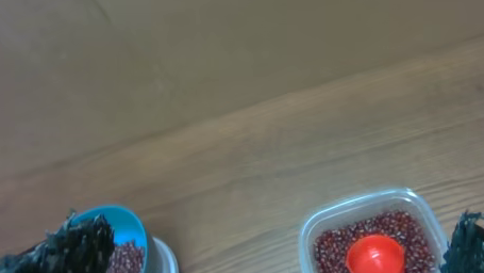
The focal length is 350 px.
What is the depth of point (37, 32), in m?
0.485
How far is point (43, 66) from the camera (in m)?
0.527
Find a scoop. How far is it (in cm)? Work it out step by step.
Pixel: (376, 256)
Edges: (348, 267), (403, 272)
Size in pixels = sqrt((403 - 348)^2 + (272 - 267)^2) = 55 px
Real size ≈ 6.3 cm
Distance from the camera = focal length * real size / size in pixels = 350 * 6.3 / 55 = 40.1 cm
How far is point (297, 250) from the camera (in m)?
0.475
